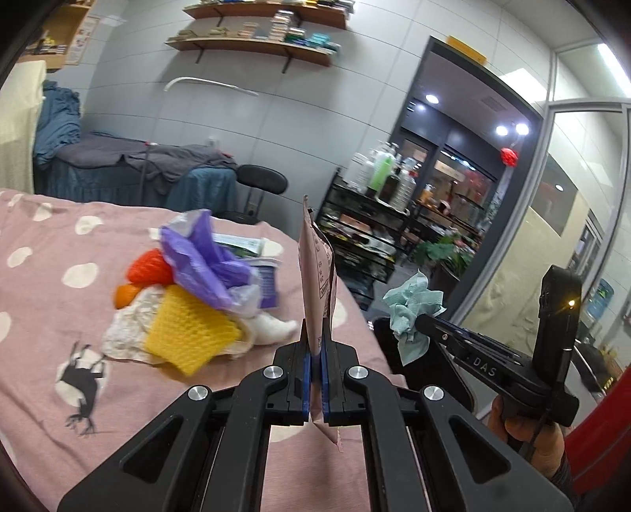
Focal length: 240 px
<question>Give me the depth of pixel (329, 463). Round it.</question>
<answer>15 centimetres.</answer>
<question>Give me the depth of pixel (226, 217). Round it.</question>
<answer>120 centimetres.</answer>
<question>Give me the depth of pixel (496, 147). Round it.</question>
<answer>336 centimetres.</answer>
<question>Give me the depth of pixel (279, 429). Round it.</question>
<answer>18 centimetres.</answer>
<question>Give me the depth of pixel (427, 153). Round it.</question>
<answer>384 centimetres.</answer>
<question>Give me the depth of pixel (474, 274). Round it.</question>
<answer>147 centimetres.</answer>
